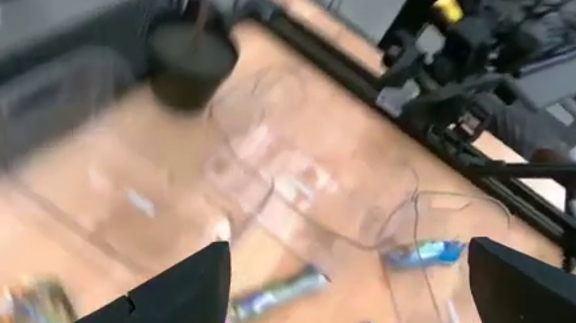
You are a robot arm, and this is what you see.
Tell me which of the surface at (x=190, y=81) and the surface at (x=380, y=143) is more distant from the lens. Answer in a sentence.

Between the surface at (x=190, y=81) and the surface at (x=380, y=143), the object deeper in the scene is the surface at (x=380, y=143).

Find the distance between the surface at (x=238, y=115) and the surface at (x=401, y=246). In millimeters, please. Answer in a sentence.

The vector from the surface at (x=238, y=115) to the surface at (x=401, y=246) has a length of 319 mm.

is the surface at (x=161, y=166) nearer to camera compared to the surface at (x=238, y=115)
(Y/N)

Y

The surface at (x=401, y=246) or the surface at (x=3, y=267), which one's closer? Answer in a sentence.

The nearer to the camera, of the surface at (x=3, y=267) and the surface at (x=401, y=246), is the surface at (x=3, y=267).

